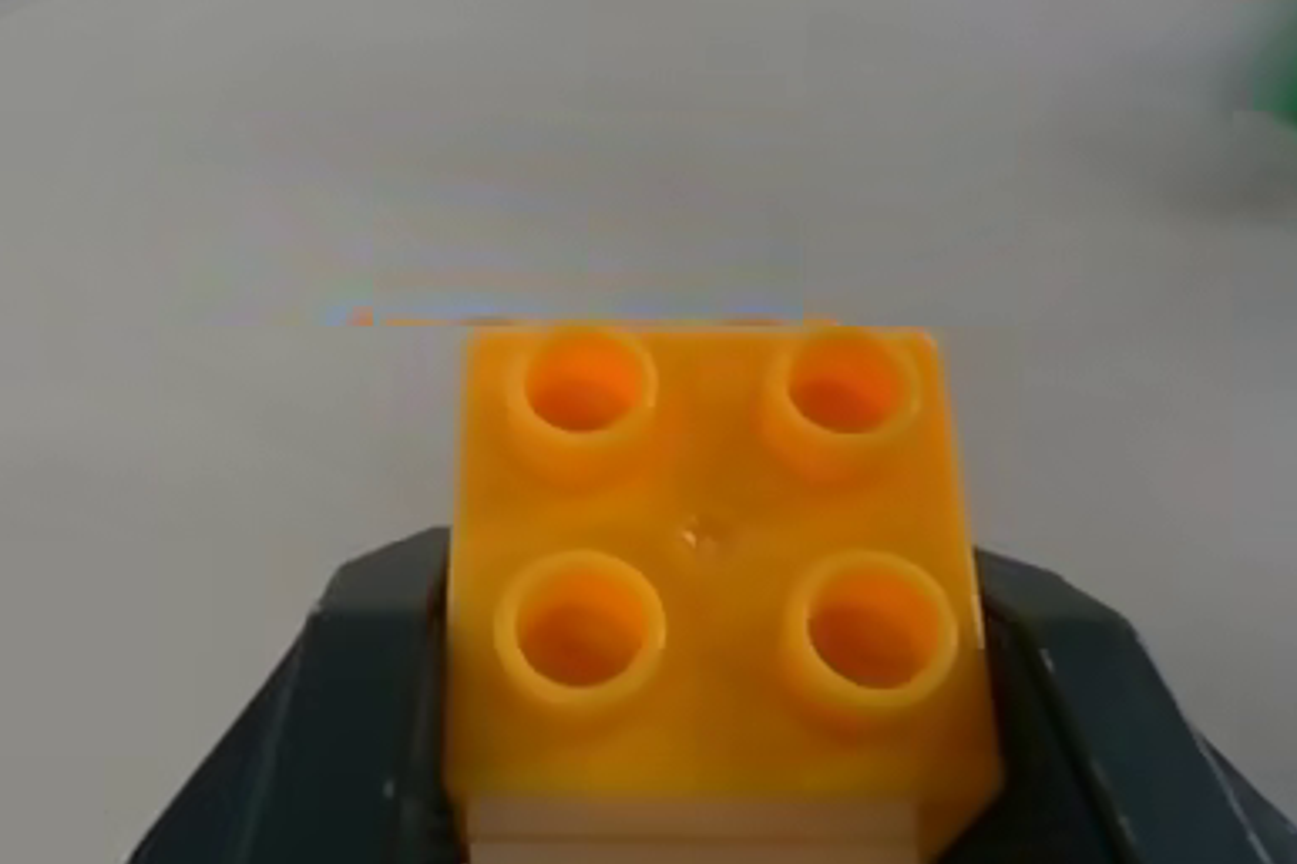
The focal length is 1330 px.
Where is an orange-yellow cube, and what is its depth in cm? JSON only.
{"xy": [714, 600], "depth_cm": 8.1}
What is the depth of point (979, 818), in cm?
7.9
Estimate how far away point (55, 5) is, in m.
0.25
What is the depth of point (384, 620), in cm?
7.9
